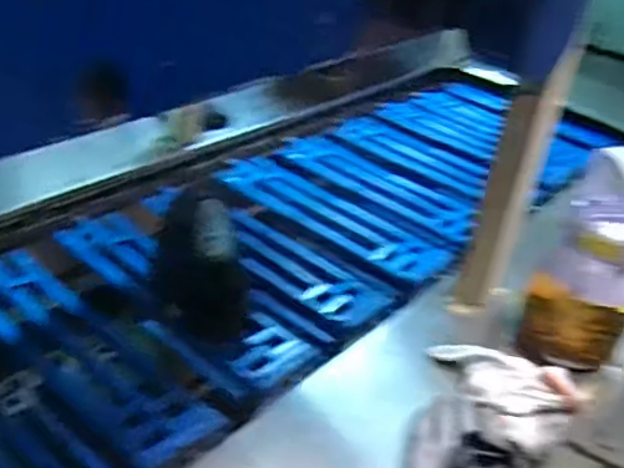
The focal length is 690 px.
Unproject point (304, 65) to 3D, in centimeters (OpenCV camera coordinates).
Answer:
(-0.5, -10.5, 43.0)

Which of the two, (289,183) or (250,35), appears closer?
(250,35)

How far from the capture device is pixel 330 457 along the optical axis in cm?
60.6

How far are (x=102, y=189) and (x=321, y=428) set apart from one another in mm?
534

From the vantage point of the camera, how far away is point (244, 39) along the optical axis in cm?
39.7

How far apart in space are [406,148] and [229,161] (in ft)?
1.049

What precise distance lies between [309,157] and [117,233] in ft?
1.261

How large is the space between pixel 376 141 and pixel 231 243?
531 millimetres

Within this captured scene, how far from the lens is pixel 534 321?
0.789m

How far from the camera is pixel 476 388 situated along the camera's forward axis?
0.664 metres

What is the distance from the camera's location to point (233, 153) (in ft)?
3.743

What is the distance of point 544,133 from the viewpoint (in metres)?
0.699

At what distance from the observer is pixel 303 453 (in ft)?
1.981

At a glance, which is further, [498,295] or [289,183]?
[289,183]

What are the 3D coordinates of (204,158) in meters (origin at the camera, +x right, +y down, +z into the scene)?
(-0.172, -0.121, 1.106)

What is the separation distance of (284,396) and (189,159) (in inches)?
21.25

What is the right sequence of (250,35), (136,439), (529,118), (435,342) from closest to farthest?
(250,35) → (136,439) → (529,118) → (435,342)

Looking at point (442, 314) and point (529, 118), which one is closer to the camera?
point (529, 118)

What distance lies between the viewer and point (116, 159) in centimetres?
102.0

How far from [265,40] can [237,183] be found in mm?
661

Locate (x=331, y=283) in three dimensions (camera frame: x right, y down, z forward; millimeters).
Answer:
(25, 61, 866)

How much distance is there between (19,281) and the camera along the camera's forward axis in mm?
800

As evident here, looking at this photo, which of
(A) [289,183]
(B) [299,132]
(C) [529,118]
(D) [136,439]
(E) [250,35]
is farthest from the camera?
(B) [299,132]
